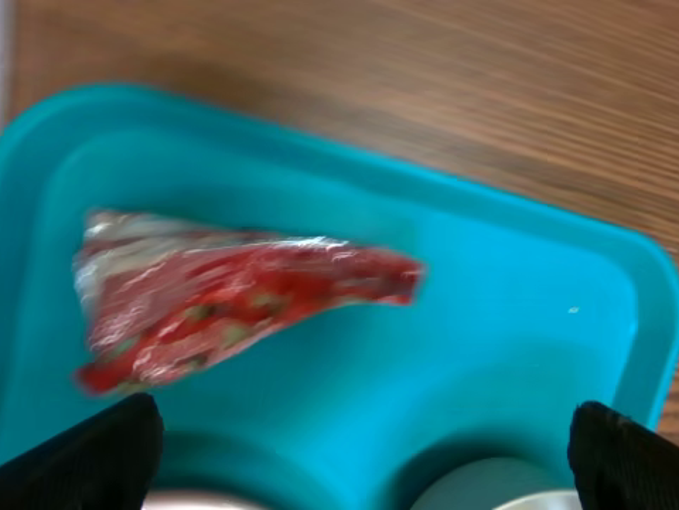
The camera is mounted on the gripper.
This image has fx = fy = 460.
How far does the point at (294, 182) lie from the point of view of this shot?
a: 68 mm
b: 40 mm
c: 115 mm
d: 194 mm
d: 194 mm
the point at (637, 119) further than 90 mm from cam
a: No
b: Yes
b: Yes
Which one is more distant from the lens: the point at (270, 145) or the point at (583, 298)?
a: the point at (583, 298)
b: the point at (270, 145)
a: the point at (583, 298)
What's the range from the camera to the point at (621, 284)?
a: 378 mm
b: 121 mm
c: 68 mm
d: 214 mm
d: 214 mm
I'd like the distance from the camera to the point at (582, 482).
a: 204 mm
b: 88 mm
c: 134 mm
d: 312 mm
b: 88 mm
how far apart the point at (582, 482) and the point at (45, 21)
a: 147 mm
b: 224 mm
b: 224 mm
